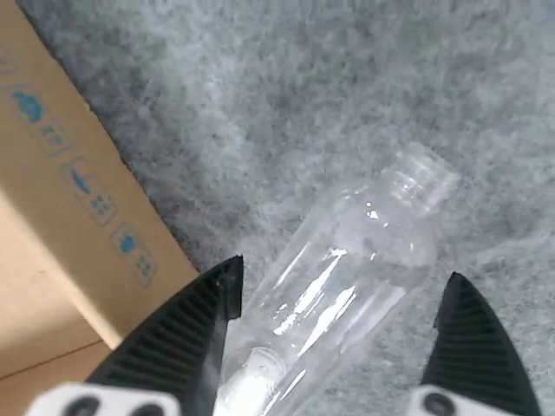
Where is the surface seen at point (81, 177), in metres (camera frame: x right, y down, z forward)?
(-0.059, -0.009, 0.114)

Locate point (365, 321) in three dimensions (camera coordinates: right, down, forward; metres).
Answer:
(0.034, 0.047, 0.165)

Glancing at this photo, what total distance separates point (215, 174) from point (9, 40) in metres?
0.069

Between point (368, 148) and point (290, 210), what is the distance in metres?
0.035

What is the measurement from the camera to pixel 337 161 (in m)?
0.134

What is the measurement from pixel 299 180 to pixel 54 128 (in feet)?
0.250

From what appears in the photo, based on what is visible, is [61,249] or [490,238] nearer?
[61,249]

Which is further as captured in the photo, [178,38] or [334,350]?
[334,350]

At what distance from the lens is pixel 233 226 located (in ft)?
0.483

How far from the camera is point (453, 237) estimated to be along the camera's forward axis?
14.6 centimetres

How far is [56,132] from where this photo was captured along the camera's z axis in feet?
0.364

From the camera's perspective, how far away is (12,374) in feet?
0.644

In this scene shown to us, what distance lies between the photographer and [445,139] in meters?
0.129

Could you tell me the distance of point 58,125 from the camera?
0.370 feet

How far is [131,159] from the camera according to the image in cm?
13.8

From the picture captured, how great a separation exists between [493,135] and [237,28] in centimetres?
8.9

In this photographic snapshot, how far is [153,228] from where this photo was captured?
139 millimetres

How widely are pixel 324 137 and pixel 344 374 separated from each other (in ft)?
0.368

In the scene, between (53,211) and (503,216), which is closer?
(53,211)

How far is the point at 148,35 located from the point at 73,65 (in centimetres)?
2.7

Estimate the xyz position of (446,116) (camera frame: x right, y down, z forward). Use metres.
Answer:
(0.052, -0.030, 0.126)
